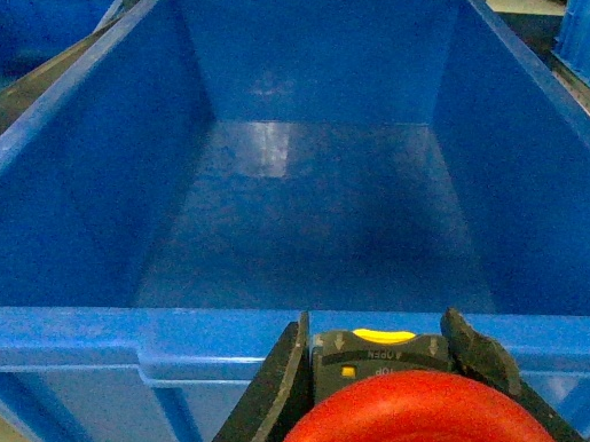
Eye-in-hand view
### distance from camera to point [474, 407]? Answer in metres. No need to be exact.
0.06 metres

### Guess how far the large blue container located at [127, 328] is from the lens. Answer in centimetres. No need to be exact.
16 centimetres

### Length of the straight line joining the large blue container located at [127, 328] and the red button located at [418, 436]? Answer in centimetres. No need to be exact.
13 centimetres

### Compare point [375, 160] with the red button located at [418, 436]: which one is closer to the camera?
The red button located at [418, 436]

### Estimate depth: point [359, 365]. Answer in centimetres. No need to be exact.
8 centimetres

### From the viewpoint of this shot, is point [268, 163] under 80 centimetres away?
Yes

